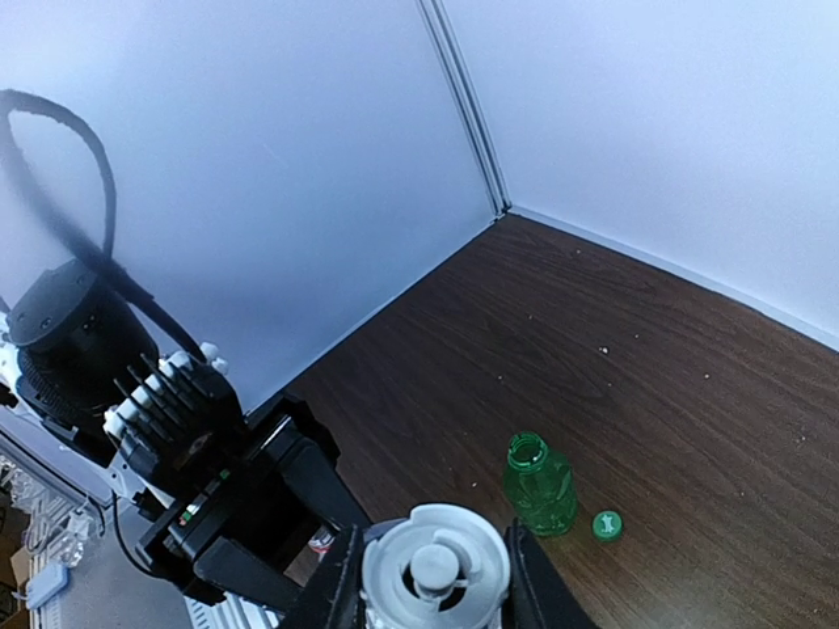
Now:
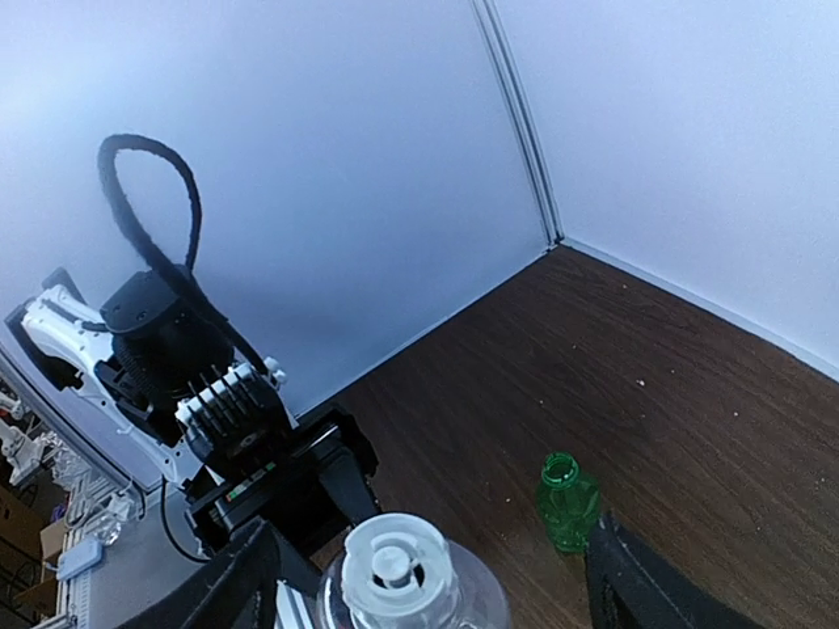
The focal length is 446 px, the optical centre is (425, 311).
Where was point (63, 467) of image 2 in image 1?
[21, 489]
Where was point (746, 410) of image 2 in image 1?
[717, 372]
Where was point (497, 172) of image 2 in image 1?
[438, 142]
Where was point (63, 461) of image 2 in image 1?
[20, 483]
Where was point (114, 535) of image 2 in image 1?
[78, 555]
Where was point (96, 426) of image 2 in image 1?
[41, 443]
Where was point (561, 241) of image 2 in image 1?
[509, 210]
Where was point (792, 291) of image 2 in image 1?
[756, 247]
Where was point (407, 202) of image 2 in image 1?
[344, 179]
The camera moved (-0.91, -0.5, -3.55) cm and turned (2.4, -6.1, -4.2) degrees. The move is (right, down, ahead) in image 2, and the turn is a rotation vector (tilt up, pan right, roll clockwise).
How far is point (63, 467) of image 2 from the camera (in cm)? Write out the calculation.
Same point in image 1: (21, 489)
Lens distortion: too large to triangulate
Depth by eye ≈ 81.1 cm
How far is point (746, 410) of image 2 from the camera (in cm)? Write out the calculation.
Same point in image 1: (717, 372)
Lens distortion: too large to triangulate
Depth by eye ≈ 44.5 cm
